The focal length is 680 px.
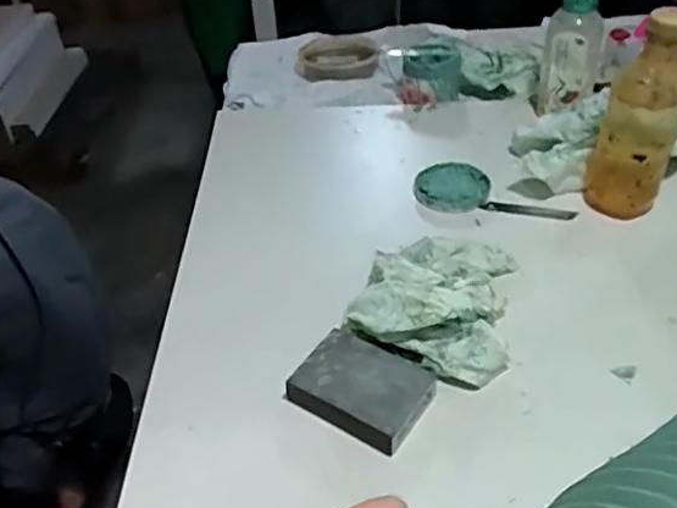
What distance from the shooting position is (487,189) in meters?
0.752

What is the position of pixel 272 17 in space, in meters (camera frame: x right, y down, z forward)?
(-0.153, -0.547, 1.556)

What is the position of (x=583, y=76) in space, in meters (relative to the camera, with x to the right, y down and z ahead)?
(0.303, -0.219, 0.827)

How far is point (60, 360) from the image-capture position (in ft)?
3.784

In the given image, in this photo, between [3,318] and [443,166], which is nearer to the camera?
[443,166]

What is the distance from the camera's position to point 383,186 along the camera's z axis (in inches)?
32.10

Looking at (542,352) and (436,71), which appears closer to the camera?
(542,352)

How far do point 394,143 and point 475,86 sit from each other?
17.0cm

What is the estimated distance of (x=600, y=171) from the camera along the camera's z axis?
0.667 meters

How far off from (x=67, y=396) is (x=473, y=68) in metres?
0.865

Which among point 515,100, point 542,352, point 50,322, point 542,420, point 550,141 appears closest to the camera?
point 542,420

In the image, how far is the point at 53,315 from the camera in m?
1.187

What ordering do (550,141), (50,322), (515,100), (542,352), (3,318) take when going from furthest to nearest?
(50,322) > (3,318) > (515,100) > (550,141) > (542,352)

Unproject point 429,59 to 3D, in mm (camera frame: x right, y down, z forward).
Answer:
(127, -270, 929)

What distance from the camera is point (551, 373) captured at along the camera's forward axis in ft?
1.831

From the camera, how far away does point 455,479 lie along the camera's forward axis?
1.678 ft

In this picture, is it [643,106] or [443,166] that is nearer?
[643,106]

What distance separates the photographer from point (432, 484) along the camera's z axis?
0.514m

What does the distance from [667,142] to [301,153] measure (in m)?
0.411

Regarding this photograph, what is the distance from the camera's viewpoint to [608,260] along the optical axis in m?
0.652

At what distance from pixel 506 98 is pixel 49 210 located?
79.9 cm

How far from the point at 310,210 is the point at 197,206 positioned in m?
0.130

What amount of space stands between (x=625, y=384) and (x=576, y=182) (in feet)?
0.855
